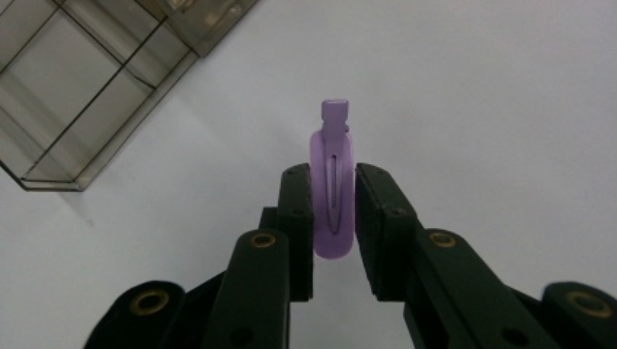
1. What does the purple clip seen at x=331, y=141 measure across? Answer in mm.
12 millimetres
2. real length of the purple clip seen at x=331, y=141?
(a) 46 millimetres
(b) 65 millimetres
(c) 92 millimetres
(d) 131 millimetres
(a) 46 millimetres
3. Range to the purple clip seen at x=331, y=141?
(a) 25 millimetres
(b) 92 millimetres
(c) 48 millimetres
(b) 92 millimetres
